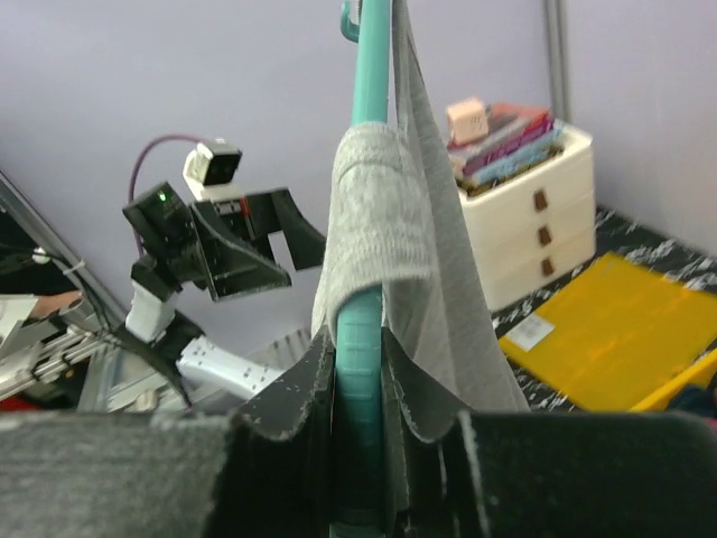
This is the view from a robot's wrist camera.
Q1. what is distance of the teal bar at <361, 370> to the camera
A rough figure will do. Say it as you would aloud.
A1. ten centimetres

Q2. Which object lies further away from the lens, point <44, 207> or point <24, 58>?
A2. point <44, 207>

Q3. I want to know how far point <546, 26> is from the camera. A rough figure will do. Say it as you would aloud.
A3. eighty-seven centimetres

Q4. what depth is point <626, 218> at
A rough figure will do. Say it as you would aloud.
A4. ninety-five centimetres

